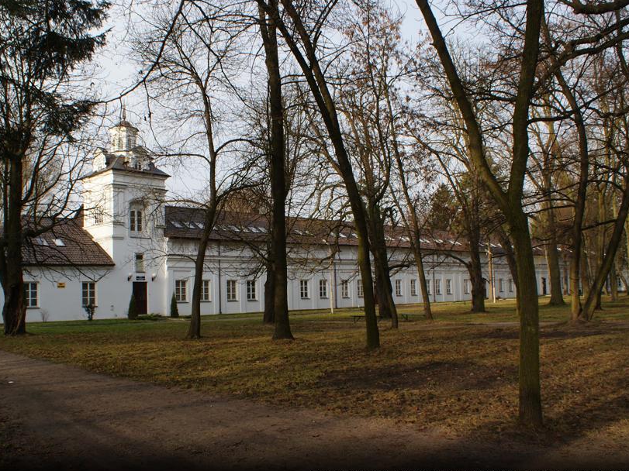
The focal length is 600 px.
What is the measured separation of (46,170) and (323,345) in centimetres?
1790

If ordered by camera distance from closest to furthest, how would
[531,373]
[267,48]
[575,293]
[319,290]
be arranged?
1. [531,373]
2. [267,48]
3. [575,293]
4. [319,290]

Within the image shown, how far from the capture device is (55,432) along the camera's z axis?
6.59 m

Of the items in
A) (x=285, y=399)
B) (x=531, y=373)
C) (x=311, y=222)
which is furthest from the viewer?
(x=311, y=222)

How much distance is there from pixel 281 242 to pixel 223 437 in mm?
10712

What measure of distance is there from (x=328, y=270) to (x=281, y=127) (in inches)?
1231

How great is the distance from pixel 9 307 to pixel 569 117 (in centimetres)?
1962

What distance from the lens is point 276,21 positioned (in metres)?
10.2

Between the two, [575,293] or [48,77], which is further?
[575,293]

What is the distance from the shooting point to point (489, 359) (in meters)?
11.8

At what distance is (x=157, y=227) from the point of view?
37476 millimetres

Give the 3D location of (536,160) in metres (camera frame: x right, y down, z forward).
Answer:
(7.73, -2.61, 21.22)

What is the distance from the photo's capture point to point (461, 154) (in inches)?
978

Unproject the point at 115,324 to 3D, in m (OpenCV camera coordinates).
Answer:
(-10.04, 4.49, 29.61)

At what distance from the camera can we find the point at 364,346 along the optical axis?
1431 cm

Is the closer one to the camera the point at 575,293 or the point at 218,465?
the point at 218,465

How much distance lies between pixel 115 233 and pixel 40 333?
15.6 metres

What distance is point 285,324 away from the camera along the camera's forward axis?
16569 millimetres

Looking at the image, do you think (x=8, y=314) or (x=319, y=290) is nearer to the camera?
(x=8, y=314)

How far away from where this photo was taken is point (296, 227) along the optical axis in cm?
4452

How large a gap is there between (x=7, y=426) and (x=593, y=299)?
16647 mm

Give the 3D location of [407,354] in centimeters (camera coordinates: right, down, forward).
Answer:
(197, 253, 1276)

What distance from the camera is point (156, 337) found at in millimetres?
19336
